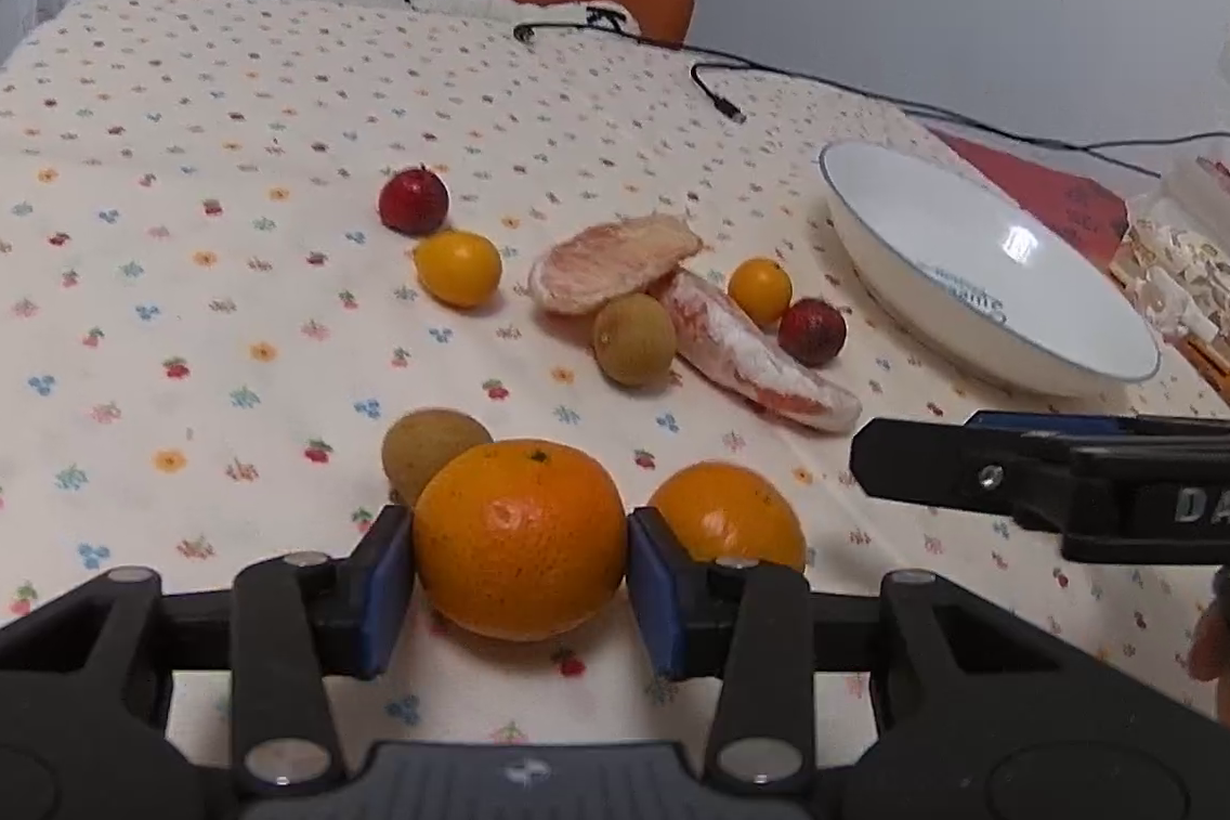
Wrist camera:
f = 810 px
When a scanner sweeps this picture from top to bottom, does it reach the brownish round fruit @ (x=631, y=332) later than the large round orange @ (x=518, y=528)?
No.

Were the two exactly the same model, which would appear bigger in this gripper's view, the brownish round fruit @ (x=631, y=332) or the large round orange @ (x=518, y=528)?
The large round orange.

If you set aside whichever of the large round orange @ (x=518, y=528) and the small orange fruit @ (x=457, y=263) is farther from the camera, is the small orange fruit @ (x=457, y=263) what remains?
No.

